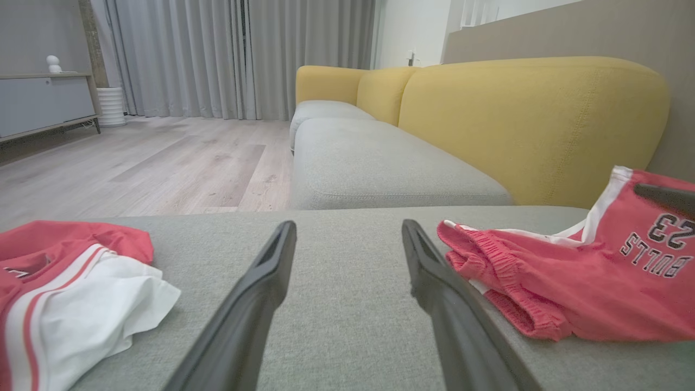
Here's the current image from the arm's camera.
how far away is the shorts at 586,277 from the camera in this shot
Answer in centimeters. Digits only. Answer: 23.8
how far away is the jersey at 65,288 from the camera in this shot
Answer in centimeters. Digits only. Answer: 19.2
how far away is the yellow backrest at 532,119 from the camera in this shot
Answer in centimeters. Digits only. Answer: 69.0
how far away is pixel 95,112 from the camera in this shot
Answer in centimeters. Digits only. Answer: 221.0
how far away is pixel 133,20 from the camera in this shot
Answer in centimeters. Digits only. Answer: 279.6
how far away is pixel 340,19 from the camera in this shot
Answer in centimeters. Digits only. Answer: 316.8
